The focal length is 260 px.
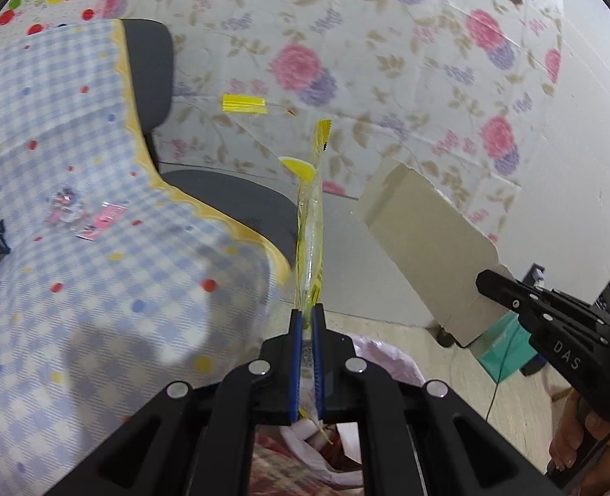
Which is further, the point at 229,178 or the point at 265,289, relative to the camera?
the point at 229,178

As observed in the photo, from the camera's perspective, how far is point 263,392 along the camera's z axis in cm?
6.6

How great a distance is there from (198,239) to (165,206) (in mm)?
109

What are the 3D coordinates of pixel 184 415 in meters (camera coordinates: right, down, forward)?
(-0.030, 0.042, 0.050)

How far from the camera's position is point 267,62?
454 mm

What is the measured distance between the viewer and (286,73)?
1.530 ft

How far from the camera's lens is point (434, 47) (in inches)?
14.92

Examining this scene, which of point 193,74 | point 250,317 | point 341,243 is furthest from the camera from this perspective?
point 341,243

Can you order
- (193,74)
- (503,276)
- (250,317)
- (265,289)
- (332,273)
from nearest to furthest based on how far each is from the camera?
(503,276), (250,317), (265,289), (193,74), (332,273)

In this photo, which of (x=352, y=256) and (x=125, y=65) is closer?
(x=125, y=65)

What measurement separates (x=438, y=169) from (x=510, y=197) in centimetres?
24.5

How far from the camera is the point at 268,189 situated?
414mm

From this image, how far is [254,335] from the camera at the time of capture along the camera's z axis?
0.253 m

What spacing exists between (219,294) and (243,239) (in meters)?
0.086

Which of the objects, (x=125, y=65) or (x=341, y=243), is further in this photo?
(x=341, y=243)

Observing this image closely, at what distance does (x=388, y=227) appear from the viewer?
0.230m

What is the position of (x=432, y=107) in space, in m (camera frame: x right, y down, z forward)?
(0.278, -0.308, 0.462)

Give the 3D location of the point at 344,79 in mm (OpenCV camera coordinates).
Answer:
(81, -354, 460)

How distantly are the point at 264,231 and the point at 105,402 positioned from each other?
25.8 cm

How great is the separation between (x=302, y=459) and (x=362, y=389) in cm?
30.8

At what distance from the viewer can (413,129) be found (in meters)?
0.500

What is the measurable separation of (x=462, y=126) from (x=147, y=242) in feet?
2.112

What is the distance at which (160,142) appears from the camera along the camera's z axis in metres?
0.580
